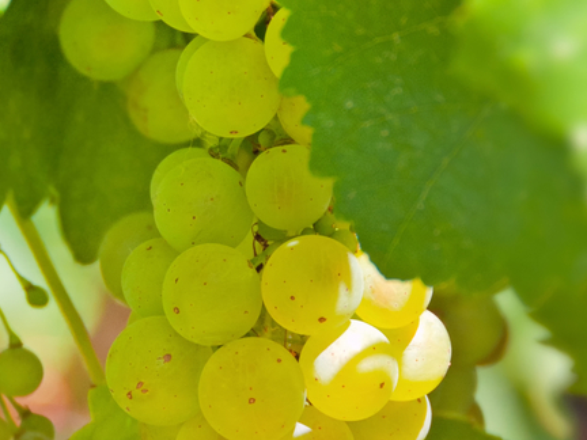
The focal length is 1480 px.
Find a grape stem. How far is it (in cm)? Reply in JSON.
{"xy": [59, 294], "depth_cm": 24.1}
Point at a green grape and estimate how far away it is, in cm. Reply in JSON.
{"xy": [211, 294], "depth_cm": 19.7}
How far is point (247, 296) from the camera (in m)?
0.199
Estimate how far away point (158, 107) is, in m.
0.218
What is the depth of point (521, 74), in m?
0.140
